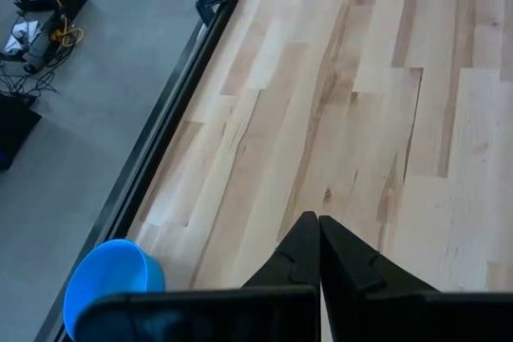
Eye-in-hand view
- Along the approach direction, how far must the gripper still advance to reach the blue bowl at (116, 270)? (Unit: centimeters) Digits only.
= 24
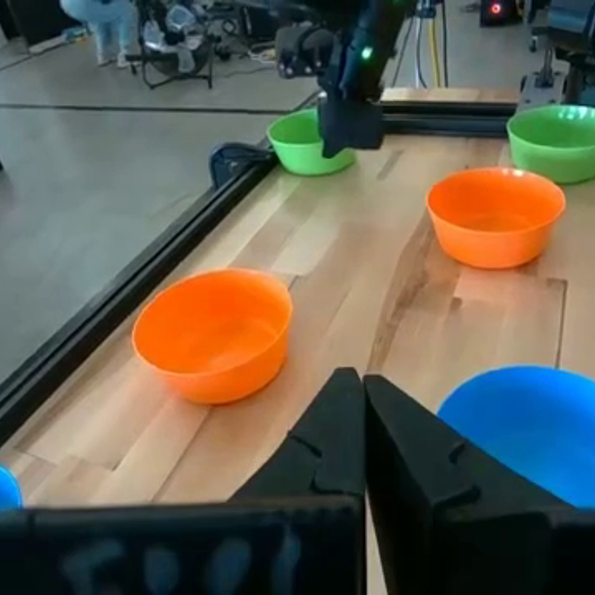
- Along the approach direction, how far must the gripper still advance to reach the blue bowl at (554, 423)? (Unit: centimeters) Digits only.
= 18
